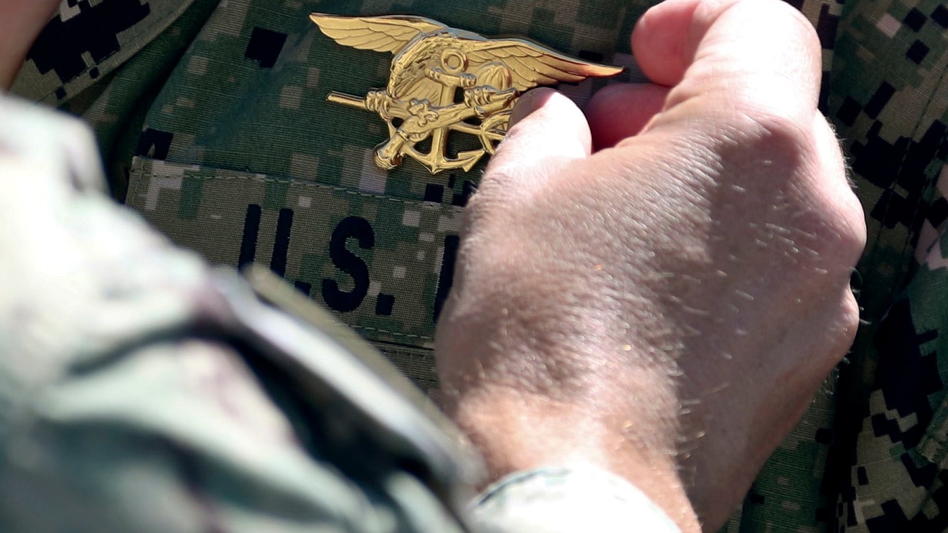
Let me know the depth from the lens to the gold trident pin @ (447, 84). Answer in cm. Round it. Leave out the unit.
58
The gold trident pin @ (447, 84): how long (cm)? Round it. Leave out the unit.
6
